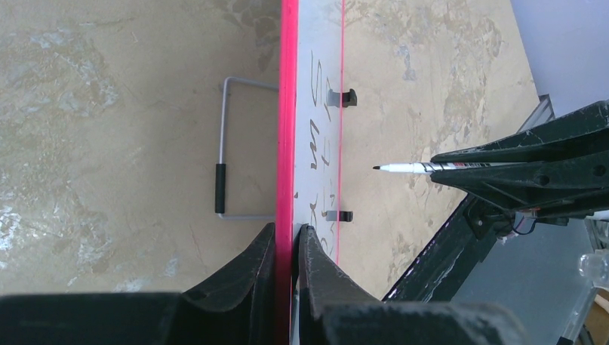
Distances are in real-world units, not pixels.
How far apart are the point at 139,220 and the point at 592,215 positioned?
384 millimetres

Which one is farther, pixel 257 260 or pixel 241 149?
pixel 241 149

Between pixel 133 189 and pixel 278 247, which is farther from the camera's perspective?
pixel 133 189

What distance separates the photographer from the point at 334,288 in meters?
0.08

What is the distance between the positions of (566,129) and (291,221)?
0.23m

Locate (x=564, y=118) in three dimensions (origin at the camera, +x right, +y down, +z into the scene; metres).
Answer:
(0.190, -0.040, 0.233)

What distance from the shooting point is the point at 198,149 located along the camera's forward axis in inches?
13.40

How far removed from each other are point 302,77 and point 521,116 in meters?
0.73

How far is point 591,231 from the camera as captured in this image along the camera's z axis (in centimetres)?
87.5

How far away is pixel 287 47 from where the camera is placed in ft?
0.39

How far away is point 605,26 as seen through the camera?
599mm

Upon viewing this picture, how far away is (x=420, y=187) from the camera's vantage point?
1.715 ft

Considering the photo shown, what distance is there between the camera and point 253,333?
0.06 m

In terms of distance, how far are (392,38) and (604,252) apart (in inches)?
34.42

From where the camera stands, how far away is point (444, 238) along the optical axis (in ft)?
1.80

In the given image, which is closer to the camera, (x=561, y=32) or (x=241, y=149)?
(x=241, y=149)

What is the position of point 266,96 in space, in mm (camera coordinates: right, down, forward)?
(-45, -88, 379)

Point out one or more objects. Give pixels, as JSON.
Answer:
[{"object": "thin wire stand", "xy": [220, 183]}]
